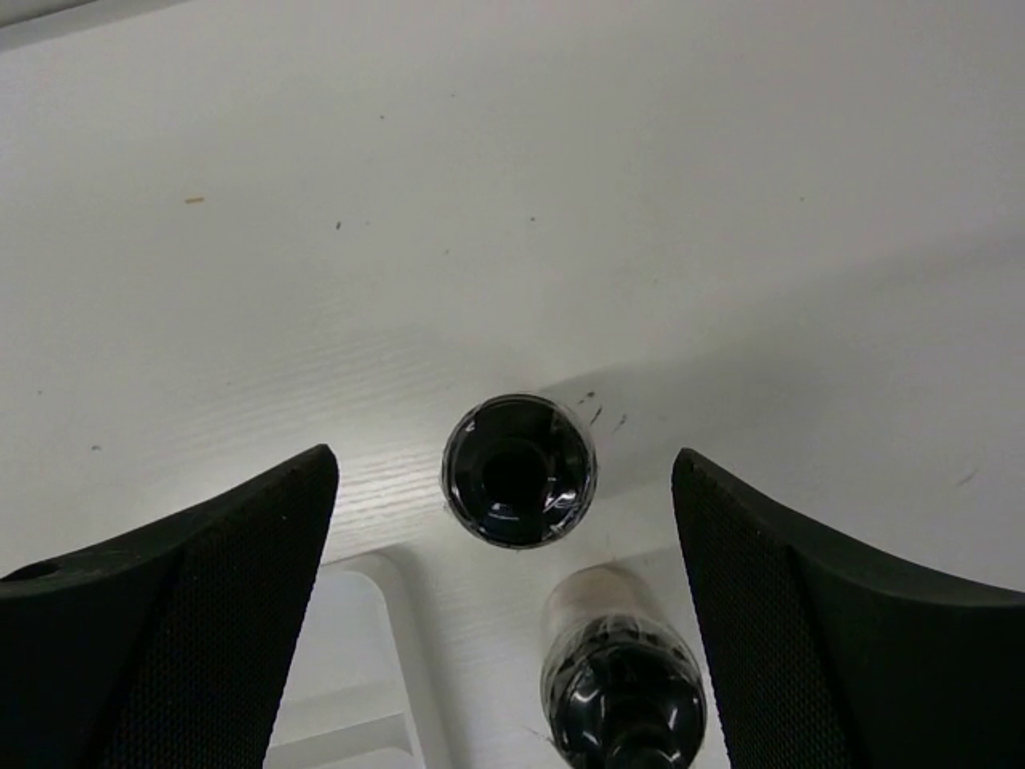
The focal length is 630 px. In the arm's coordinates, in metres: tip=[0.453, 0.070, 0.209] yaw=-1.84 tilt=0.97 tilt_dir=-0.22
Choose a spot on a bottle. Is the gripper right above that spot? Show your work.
Bottle: pixel (620, 680)
Going straight down, the gripper lands at: (520, 456)
Error right in the picture ≈ 0.033 m
Error up in the picture ≈ -0.078 m
Picture right, in the arm's axes = (cos(yaw), sin(yaw)) = (cos(-1.84), sin(-1.84)) = (-0.266, -0.964)
Picture up, in the arm's axes = (-sin(yaw), cos(yaw)) = (0.964, -0.266)
Move = error right × picture right + error up × picture up = 0.033 × (-0.266, -0.964) + (-0.078) × (0.964, -0.266) = (-0.084, -0.011) m
New position = tip + move = (0.453, 0.070) + (-0.084, -0.011) = (0.369, 0.059) m
Length of the move = √((-0.084)² + (-0.011)²) = 0.085 m
Lined up (within 0.02 m)? 0.085 ≥ 0.02, so no
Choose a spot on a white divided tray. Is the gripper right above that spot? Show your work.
White divided tray: pixel (357, 704)
Going straight down, the gripper lands at: (520, 456)
Error right in the picture ≈ -0.099 m
Error up in the picture ≈ -0.134 m
Picture right, in the arm's axes = (cos(yaw), sin(yaw)) = (cos(-1.84), sin(-1.84)) = (-0.266, -0.964)
Picture up, in the arm's axes = (-sin(yaw), cos(yaw)) = (0.964, -0.266)
Move = error right × picture right + error up × picture up = -0.099 × (-0.266, -0.964) + (-0.134) × (0.964, -0.266) = (-0.103, 0.131) m
New position = tip + move = (0.453, 0.070) + (-0.103, 0.131) = (0.350, 0.201) m
Length of the move = √((-0.103)² + 0.131²) = 0.167 m
Lined up (within 0.02 m)? 0.167 ≥ 0.02, so no
